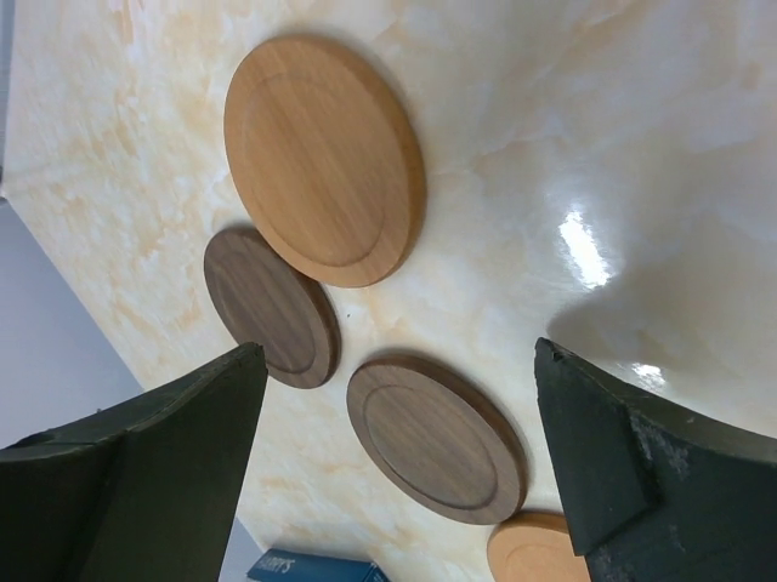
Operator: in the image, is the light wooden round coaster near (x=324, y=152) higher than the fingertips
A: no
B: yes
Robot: B: yes
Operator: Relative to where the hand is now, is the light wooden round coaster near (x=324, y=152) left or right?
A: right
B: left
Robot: B: left
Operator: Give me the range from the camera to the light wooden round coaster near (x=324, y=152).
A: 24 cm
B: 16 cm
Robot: B: 16 cm
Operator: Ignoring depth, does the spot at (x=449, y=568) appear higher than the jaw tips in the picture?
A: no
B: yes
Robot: A: no
